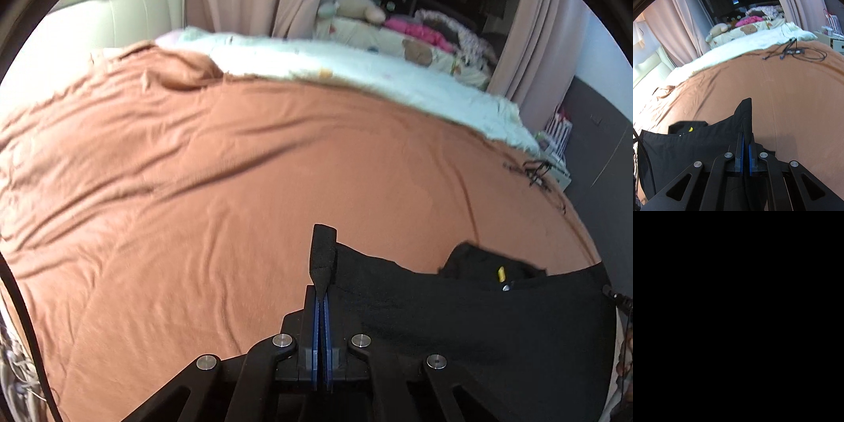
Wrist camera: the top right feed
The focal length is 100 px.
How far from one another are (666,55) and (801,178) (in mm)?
1783

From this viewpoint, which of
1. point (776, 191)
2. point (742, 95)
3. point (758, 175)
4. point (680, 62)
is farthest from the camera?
point (680, 62)

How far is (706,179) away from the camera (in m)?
0.060

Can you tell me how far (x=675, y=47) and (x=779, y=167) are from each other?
5.448 feet

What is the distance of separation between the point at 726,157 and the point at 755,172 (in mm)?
25

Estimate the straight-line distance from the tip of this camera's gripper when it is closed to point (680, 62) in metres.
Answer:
1.628

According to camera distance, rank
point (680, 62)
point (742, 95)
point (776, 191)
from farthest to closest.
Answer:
point (680, 62), point (742, 95), point (776, 191)

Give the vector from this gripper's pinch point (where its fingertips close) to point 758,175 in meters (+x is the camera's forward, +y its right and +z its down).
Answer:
(-0.065, 0.005, 0.011)

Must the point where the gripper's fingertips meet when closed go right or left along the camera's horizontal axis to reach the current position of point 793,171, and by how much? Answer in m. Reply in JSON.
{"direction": "right", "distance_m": 0.029}

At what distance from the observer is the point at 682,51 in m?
1.171

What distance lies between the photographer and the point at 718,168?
6.1 centimetres

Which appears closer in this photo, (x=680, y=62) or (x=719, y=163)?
(x=719, y=163)

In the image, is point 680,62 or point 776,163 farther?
point 680,62

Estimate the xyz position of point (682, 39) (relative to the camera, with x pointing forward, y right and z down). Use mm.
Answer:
(1024, -773, -898)

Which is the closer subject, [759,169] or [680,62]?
[759,169]

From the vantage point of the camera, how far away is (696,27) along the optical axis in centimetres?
91.2

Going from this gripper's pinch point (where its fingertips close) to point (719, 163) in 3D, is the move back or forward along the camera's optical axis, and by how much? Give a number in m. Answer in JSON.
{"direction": "back", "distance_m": 0.061}

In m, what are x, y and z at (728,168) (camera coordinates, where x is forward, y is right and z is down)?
(0.065, -0.008, 0.046)

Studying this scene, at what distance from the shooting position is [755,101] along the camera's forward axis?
27.0 centimetres

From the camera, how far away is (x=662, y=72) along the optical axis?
107.3cm

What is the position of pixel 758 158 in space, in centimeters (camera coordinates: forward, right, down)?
(7.4, 1.6, 4.3)

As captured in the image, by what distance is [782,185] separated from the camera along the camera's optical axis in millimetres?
42

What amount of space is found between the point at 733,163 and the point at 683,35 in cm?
152.0

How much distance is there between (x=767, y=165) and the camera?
64 mm

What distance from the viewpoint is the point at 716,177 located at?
5.2cm

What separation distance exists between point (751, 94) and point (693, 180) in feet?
0.871
